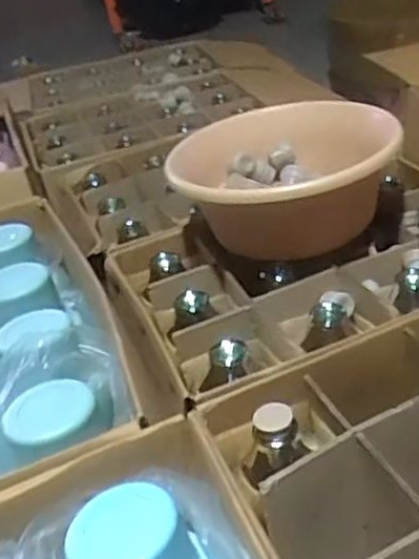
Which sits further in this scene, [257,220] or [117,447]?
[257,220]

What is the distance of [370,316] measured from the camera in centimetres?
101.7

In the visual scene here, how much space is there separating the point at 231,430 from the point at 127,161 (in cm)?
91.1

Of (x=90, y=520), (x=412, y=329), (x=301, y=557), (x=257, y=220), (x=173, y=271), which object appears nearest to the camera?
(x=90, y=520)

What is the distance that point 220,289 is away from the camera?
1173mm

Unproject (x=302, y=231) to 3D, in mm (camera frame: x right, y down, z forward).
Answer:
(139, -71, 1043)

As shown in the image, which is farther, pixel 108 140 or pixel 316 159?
pixel 108 140

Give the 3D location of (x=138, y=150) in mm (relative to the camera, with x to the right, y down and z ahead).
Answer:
(-162, -298, 1657)

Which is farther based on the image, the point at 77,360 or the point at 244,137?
the point at 244,137

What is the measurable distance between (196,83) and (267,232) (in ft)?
3.84

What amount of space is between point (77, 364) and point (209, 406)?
18.2cm

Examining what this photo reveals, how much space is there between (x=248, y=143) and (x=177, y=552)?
0.76m

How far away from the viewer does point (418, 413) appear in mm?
806

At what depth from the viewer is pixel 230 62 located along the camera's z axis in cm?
230.8

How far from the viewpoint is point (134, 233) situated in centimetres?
135.2

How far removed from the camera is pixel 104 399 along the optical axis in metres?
0.92

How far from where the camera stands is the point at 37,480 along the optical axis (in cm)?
71.9

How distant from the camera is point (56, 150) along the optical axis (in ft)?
6.09

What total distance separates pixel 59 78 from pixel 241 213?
1.67 meters

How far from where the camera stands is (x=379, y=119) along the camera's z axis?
1.22 meters

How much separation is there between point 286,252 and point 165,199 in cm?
50.6

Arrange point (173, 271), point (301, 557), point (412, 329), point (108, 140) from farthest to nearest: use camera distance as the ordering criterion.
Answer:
1. point (108, 140)
2. point (173, 271)
3. point (412, 329)
4. point (301, 557)

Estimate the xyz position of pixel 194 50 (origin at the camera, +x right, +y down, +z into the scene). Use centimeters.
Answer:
(-4.7, -77.1, 239.1)
